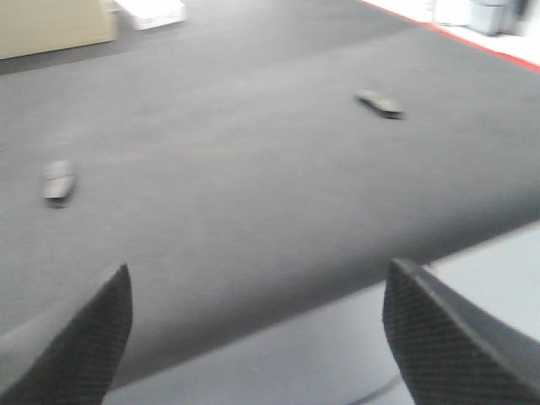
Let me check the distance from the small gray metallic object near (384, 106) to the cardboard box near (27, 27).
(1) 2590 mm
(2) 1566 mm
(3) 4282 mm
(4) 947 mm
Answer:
4
